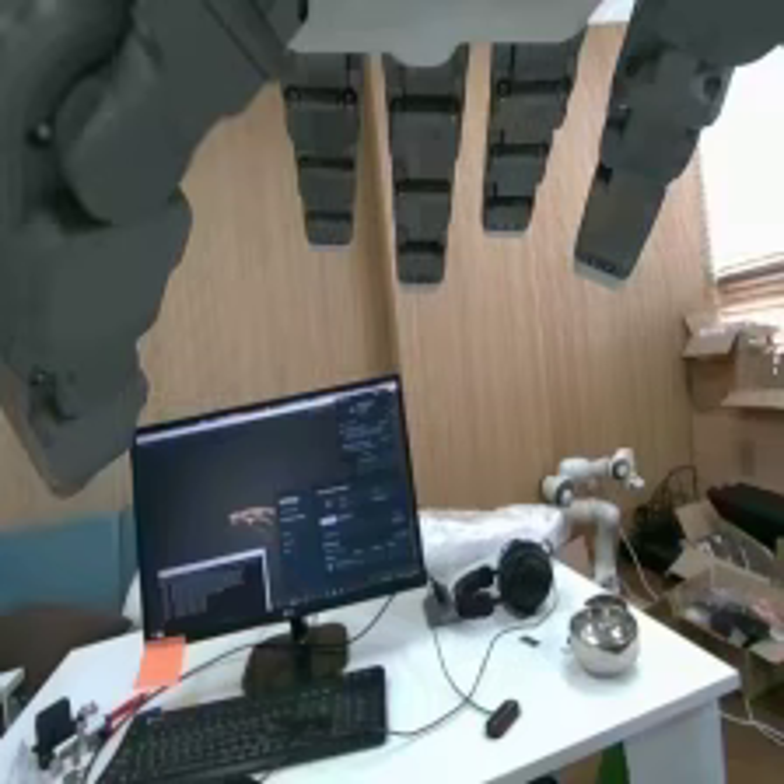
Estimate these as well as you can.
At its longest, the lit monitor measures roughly 21.0 inches.
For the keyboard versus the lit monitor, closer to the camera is the keyboard.
